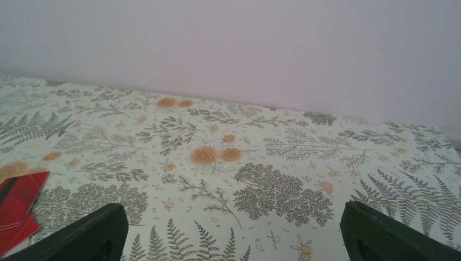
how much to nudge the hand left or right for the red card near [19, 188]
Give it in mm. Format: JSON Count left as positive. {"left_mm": 286}
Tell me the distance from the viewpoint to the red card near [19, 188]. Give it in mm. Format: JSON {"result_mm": 305}
